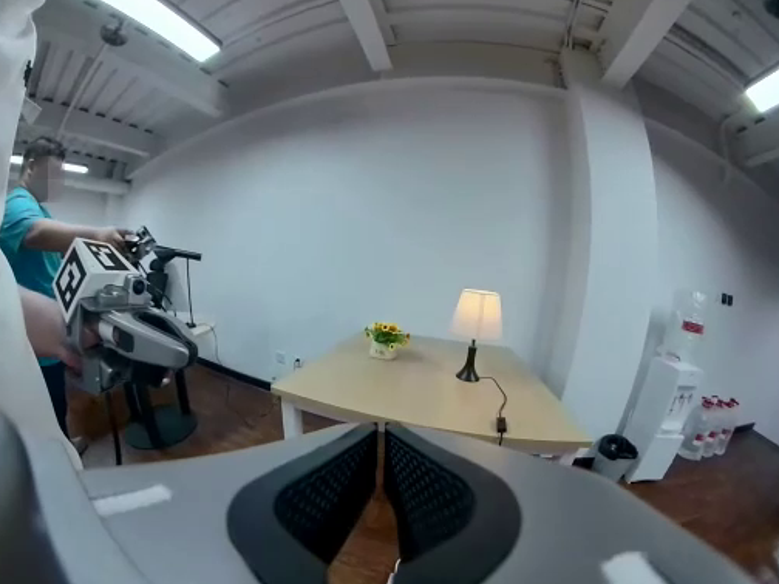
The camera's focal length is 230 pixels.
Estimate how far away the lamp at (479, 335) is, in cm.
83.0
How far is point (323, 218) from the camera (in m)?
1.640
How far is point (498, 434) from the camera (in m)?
0.548
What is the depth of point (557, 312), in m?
1.333
